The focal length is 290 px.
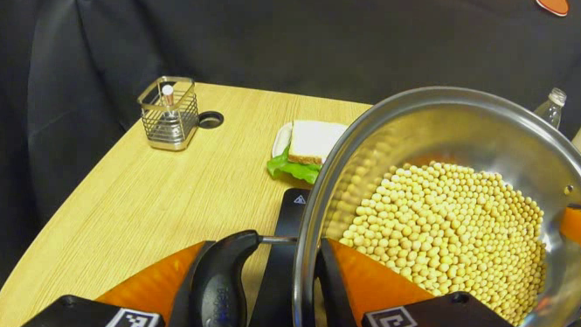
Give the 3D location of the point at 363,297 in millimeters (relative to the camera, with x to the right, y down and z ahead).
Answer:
(26, 54, 86)

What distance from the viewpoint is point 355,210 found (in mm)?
180

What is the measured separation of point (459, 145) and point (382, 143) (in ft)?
0.278

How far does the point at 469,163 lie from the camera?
20.7cm

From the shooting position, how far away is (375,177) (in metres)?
0.187

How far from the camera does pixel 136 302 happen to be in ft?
0.256

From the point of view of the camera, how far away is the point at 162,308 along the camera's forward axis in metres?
0.080

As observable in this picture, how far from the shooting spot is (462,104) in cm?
17.9

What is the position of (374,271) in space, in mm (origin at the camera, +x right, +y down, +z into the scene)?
(34, 50, 102)

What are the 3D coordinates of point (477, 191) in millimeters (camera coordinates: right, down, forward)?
(154, 33, 193)

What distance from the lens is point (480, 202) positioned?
0.186m

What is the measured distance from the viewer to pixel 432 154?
8.09 inches

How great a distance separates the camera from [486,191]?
191mm
